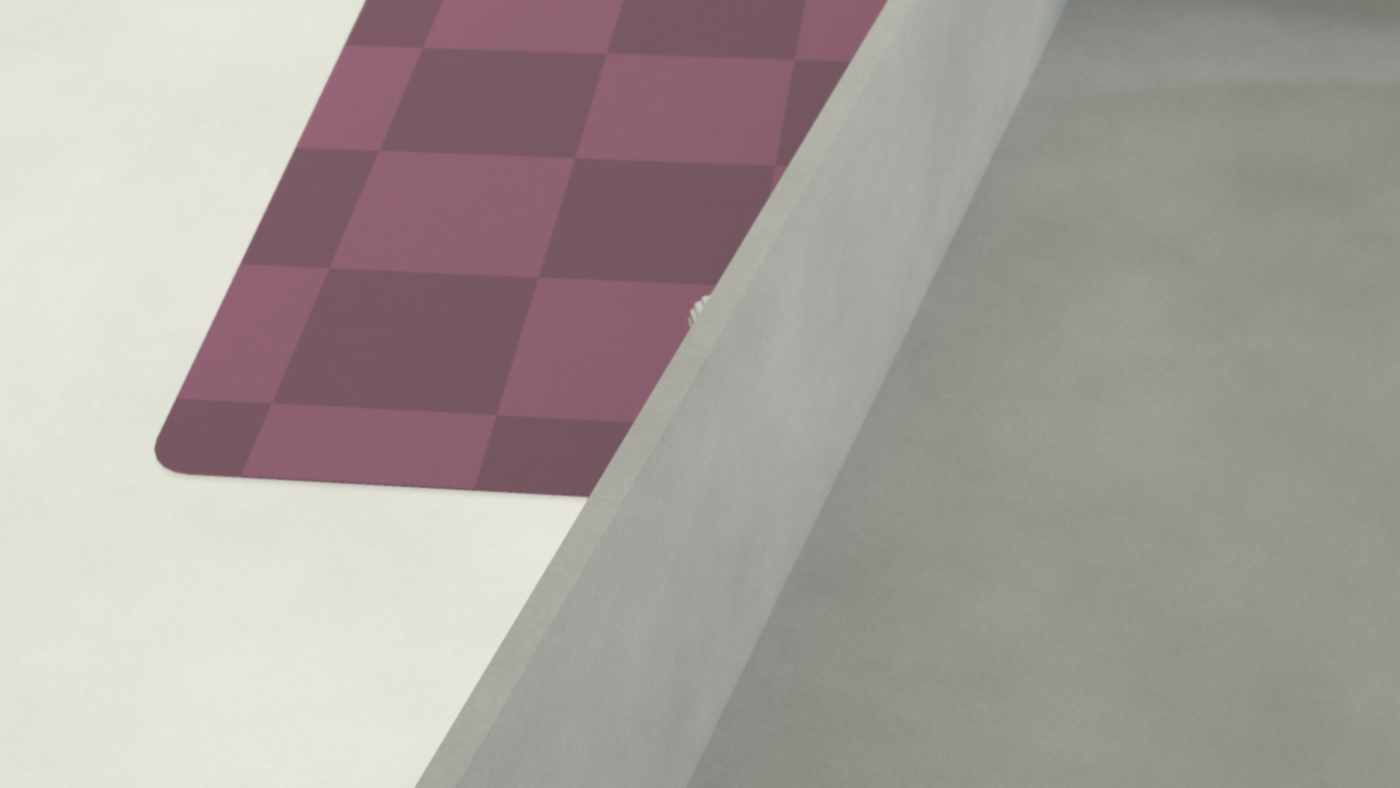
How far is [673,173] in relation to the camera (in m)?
0.493

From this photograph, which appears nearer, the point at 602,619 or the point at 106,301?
the point at 602,619

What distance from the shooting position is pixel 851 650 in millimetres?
377

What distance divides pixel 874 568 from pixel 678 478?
80mm

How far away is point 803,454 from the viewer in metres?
0.385

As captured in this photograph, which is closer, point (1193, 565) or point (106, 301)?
point (1193, 565)

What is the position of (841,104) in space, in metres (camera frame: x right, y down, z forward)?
(0.023, -0.047, 0.373)

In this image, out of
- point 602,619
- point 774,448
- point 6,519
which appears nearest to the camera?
point 602,619

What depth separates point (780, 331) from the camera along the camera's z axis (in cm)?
35.7

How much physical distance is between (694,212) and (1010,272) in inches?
2.71

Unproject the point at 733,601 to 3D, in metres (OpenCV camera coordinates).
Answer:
(0.005, 0.033, 0.361)

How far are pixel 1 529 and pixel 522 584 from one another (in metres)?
0.097

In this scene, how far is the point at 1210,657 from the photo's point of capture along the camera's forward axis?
0.373m

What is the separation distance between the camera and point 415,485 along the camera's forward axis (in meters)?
0.417

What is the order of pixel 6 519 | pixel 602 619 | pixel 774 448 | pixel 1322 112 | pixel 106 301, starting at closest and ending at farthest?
pixel 602 619 → pixel 774 448 → pixel 6 519 → pixel 106 301 → pixel 1322 112

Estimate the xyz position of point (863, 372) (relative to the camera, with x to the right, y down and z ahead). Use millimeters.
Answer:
(29, -4, 415)

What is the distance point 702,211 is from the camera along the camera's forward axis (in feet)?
1.579

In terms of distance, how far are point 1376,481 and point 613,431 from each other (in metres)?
0.137

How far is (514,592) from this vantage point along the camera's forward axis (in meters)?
0.396

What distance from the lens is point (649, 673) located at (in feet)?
1.070

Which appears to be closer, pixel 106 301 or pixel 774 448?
pixel 774 448

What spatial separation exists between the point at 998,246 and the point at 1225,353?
0.054 m

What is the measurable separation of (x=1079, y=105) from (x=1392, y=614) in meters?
0.161
